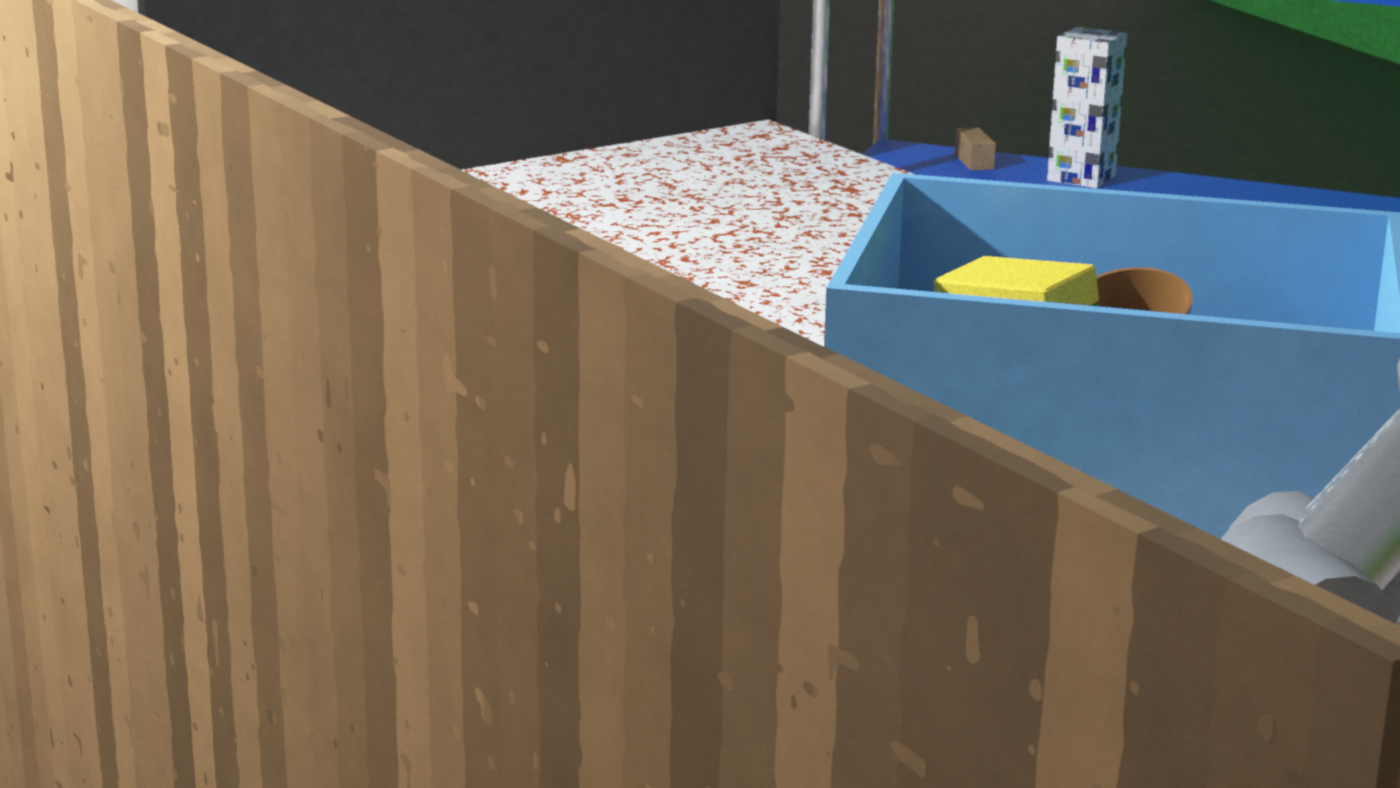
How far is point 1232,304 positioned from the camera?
187.0 centimetres

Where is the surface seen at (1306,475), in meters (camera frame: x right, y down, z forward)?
(0.413, 0.056, 1.603)

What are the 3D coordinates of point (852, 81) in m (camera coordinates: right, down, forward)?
(0.388, -0.796, 5.990)

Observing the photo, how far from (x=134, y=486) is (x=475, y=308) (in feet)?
1.829

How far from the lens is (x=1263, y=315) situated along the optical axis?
186.7 centimetres

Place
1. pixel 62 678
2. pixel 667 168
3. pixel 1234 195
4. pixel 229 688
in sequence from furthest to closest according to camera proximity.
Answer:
1. pixel 1234 195
2. pixel 667 168
3. pixel 62 678
4. pixel 229 688

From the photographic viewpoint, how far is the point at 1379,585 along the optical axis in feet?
3.984

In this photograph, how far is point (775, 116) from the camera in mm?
2925

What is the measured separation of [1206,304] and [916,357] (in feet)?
1.147

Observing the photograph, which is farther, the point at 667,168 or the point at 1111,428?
the point at 667,168

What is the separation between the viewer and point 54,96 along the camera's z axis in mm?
1585

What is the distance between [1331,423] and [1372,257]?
0.292m

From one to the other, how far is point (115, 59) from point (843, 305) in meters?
0.515

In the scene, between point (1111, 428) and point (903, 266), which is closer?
point (1111, 428)

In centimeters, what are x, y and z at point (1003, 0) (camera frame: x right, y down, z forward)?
(89.7, -116.3, 694.8)

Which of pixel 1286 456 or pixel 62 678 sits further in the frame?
pixel 62 678

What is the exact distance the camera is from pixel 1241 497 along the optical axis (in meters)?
1.620

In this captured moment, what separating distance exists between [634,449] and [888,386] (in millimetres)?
174

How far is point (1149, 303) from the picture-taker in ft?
5.906

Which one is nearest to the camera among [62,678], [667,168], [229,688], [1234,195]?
[229,688]

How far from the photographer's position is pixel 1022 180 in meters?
2.980

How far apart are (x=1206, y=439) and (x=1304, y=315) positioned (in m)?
0.297

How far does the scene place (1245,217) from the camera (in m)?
1.843
